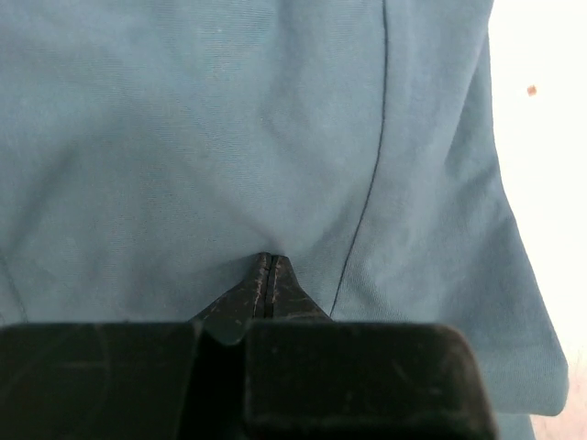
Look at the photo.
**Question:** Does the teal cloth at pixel <229, 137> fall at a range of less than 0.27 m from the camera? (Y/N)
**Answer:** Y

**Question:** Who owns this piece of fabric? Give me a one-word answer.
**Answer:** Unknown

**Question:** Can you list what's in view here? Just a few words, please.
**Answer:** Blue-grey fabric, black gripper, pale surface

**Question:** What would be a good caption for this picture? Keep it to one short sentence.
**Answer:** A black gripper reaches over a blue-grey piece of fabric on a pale surface.

